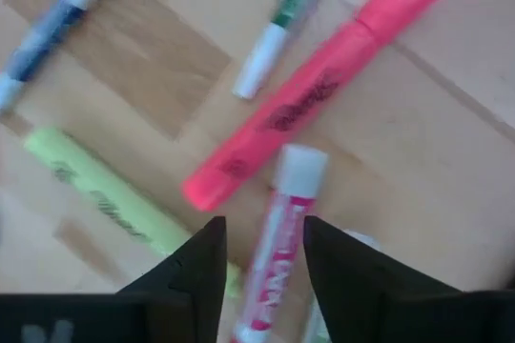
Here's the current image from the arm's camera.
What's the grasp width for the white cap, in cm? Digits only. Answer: 1.8
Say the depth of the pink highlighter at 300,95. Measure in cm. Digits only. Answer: 11.4
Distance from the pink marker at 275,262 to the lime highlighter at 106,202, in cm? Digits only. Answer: 8.0
